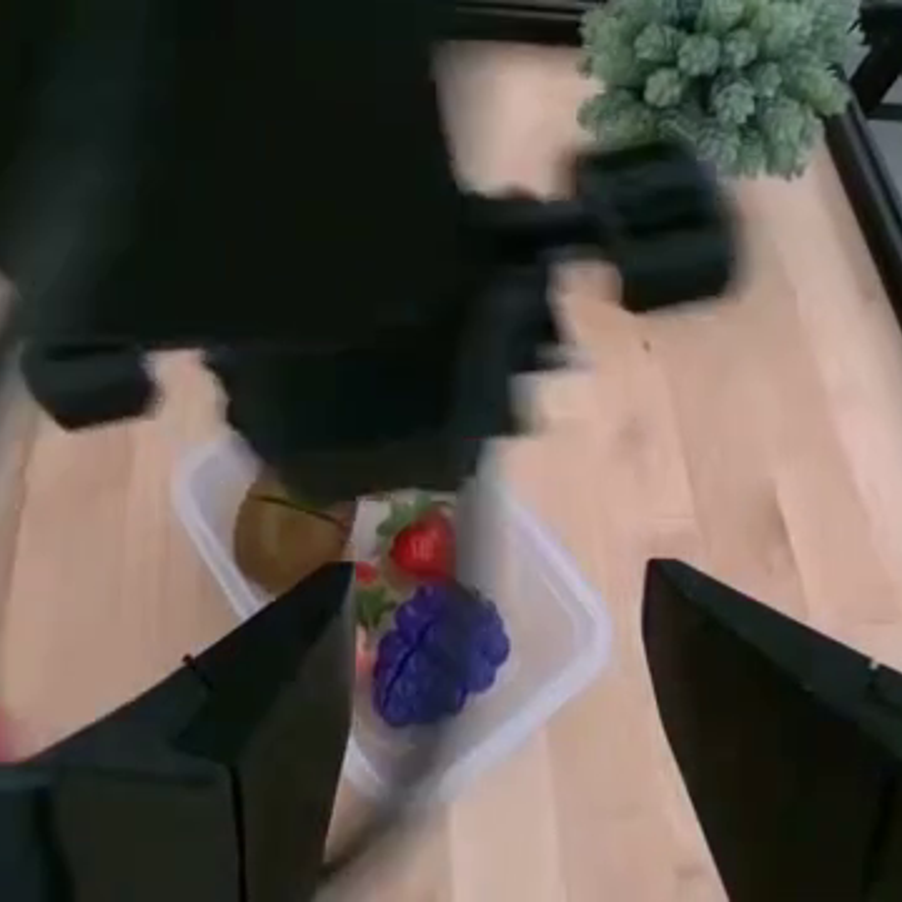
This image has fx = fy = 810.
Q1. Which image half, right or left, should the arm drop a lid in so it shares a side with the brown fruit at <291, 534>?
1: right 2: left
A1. 2

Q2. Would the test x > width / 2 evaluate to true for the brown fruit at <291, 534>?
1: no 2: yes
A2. 1

